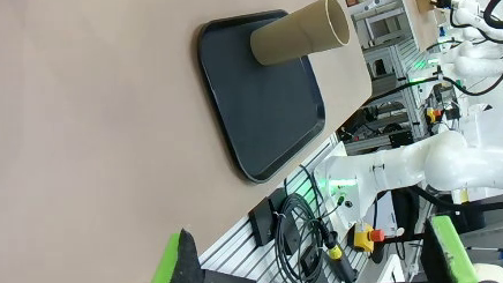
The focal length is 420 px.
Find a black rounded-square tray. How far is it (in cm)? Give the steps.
Location: (270, 110)
Edges: (237, 17), (288, 158)
Span in the image = √((288 − 237)² + (158 − 17)²) = 150 px
Real span ≈ 26.4 cm
Depth = focal length × real span ÷ span in the image = 420 × 26.4 ÷ 150 = 73.9 cm
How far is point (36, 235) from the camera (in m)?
0.338
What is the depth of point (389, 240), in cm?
131.5
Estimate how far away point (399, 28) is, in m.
2.940
